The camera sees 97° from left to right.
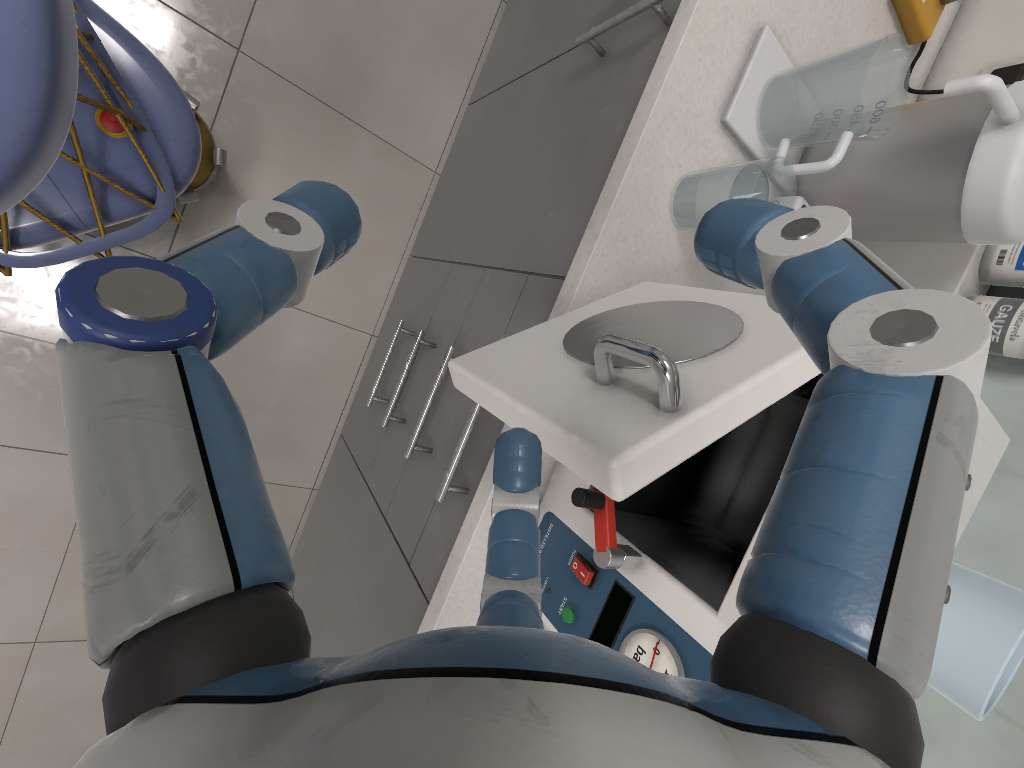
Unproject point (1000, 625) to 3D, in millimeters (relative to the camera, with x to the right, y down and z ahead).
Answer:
(366, 181, 337)

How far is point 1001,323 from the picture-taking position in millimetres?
622

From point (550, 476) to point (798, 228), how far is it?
514mm

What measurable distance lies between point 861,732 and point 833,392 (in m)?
0.041

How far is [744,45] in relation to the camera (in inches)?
21.38

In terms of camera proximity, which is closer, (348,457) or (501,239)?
(501,239)

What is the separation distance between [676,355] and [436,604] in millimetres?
440

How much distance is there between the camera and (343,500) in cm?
103.8

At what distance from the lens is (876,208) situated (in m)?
0.577

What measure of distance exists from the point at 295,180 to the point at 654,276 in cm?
97.5

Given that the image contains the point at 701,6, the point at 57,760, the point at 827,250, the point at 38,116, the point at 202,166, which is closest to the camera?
the point at 827,250

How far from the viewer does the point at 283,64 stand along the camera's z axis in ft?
3.427

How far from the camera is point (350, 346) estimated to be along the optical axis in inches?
51.12

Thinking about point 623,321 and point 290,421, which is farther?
point 290,421

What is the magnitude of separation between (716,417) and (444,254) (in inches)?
32.19

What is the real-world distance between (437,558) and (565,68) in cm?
83.3

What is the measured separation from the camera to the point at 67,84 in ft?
0.999

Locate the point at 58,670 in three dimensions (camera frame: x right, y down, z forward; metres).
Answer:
(-1.165, 0.736, 1.156)

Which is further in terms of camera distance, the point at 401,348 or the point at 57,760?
the point at 57,760

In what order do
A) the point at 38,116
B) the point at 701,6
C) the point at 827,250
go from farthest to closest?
the point at 701,6, the point at 38,116, the point at 827,250

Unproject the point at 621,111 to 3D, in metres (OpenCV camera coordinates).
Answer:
(0.149, -0.372, 0.614)

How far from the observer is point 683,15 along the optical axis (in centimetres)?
50.5

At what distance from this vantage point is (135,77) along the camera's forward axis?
2.453ft
